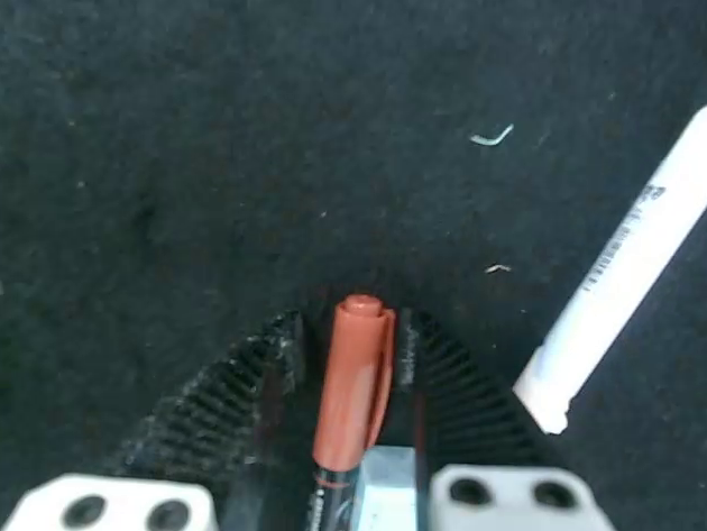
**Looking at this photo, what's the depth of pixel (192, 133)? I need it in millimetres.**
107

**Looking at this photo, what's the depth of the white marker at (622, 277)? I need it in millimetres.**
116

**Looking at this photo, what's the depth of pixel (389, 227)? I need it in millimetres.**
115

